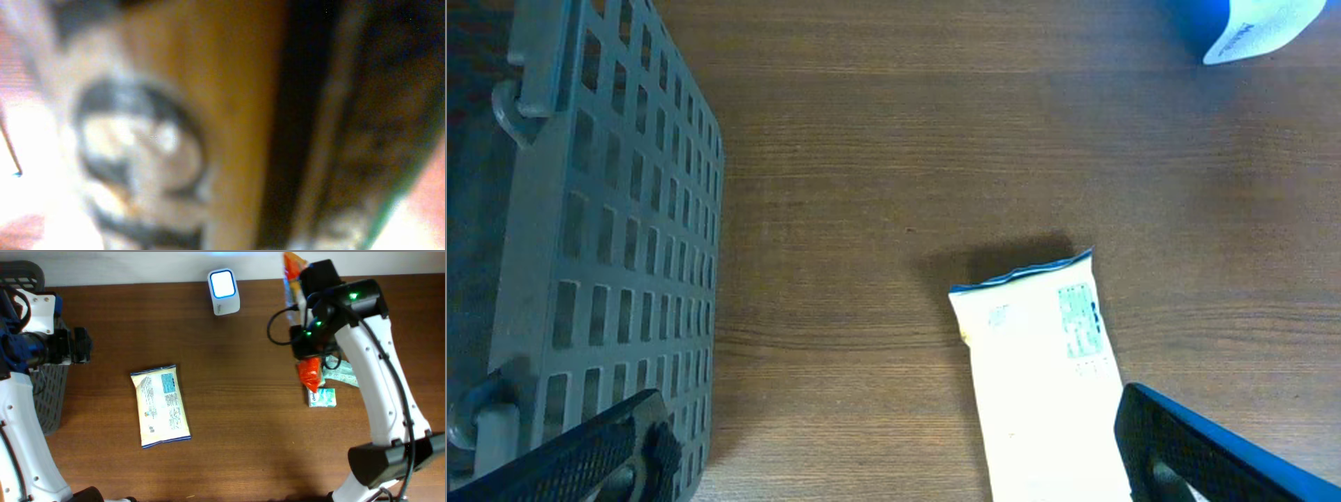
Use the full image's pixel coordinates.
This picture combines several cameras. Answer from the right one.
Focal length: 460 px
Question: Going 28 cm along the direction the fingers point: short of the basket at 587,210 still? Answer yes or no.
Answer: no

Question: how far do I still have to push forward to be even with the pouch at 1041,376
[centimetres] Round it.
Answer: 22 cm

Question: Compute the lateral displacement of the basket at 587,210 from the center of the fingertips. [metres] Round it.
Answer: left: 0.14 m

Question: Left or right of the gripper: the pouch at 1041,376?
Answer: right

